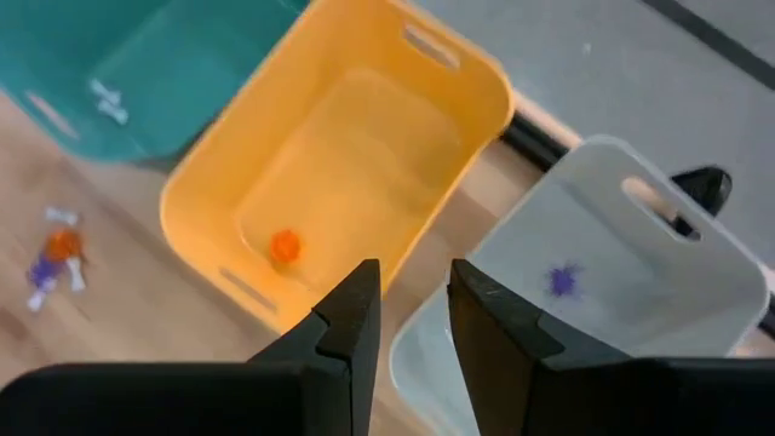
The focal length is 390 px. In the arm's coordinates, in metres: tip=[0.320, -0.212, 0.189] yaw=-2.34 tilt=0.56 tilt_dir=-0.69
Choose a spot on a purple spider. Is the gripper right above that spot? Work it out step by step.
Purple spider: pixel (561, 281)
Going straight down, the gripper lands at: (410, 290)
Offset right in the image ≈ 0.114 m
Offset up in the image ≈ 0.007 m
Image right, in the arm's axes = (cos(yaw), sin(yaw)) = (cos(-2.34), sin(-2.34)) = (-0.696, -0.718)
Image up, in the arm's axes = (-sin(yaw), cos(yaw)) = (0.718, -0.696)
Move = offset right * image right + offset up * image up = 0.114 * (-0.696, -0.718) + 0.007 * (0.718, -0.696) = (-0.074, -0.087) m
Goal = tip + move = (0.320, -0.212) + (-0.074, -0.087) = (0.246, -0.299) m
Distance to move = sqrt((-0.074)^2 + (-0.087)^2) = 0.114 m
Lined up (within 0.02 m)? 0.114 >= 0.02, so no
